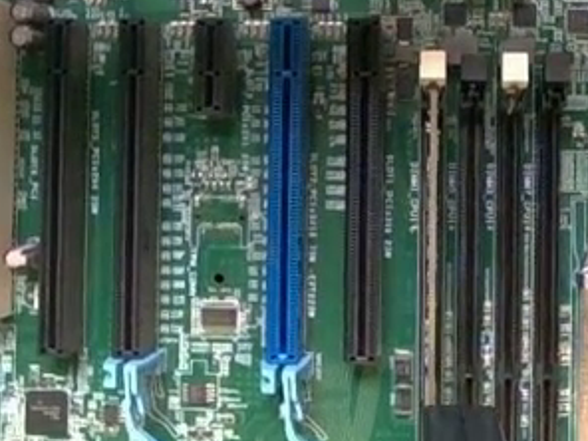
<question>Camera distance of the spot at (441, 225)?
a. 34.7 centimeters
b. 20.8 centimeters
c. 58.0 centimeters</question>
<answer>b</answer>
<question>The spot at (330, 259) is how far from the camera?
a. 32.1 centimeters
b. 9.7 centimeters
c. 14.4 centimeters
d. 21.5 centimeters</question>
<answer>d</answer>
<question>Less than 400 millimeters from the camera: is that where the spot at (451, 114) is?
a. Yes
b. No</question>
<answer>a</answer>
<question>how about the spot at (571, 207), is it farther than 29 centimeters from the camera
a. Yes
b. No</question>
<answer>b</answer>
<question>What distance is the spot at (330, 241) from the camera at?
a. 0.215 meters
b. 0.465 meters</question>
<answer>a</answer>
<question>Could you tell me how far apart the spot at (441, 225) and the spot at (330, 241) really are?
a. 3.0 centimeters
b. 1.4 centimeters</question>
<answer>a</answer>
